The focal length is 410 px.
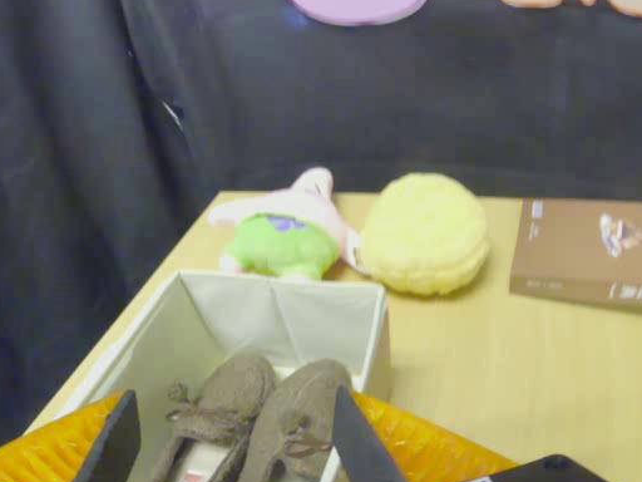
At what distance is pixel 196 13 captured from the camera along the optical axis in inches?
27.56

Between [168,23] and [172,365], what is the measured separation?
0.744 m

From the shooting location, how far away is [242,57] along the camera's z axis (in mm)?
745

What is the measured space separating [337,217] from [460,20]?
437mm

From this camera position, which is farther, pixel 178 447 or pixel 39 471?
pixel 178 447

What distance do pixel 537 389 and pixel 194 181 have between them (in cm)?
83.8

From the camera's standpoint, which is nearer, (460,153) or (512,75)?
(512,75)

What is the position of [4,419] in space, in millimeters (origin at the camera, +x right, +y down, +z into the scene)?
(-621, 429, 576)

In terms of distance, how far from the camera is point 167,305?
349 mm

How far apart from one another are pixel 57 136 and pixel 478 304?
0.808m

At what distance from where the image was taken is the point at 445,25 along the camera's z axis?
0.580 m

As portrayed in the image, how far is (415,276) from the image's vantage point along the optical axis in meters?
0.457

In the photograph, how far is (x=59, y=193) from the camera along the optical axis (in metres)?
0.685

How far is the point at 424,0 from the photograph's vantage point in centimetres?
56.0

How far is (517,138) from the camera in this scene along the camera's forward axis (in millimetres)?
667

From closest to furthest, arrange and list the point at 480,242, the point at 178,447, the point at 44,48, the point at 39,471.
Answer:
the point at 39,471
the point at 178,447
the point at 480,242
the point at 44,48

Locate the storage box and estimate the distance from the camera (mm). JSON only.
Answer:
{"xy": [253, 308], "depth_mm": 362}

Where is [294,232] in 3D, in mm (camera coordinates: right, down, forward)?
(-32, -11, 496)

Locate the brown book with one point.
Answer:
(605,250)
